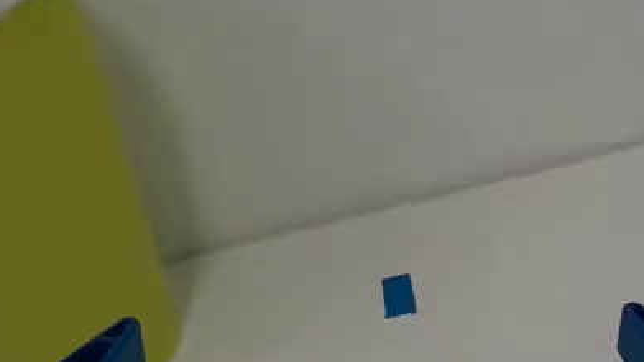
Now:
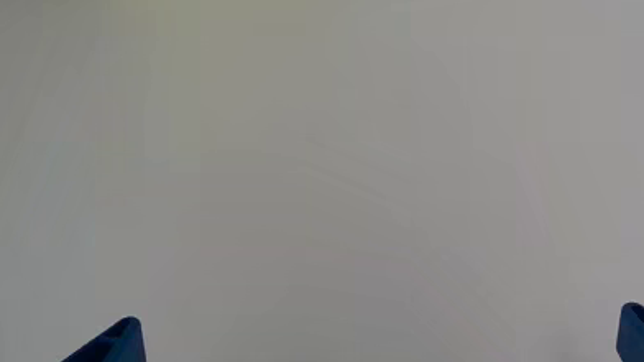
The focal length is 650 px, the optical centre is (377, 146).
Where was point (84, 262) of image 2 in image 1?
out of view
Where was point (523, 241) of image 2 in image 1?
out of view
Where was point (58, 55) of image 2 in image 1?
out of view
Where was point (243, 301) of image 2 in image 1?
out of view
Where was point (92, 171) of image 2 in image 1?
out of view
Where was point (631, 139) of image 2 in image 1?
out of view
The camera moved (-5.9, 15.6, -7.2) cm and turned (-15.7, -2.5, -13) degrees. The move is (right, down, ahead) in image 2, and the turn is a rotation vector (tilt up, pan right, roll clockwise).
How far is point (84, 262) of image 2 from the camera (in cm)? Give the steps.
Match in image 1: out of view, so can't triangulate
Depth ≈ 24.4 cm
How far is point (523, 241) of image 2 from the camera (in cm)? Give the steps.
Match in image 1: out of view, so can't triangulate
Depth ≈ 24.3 cm
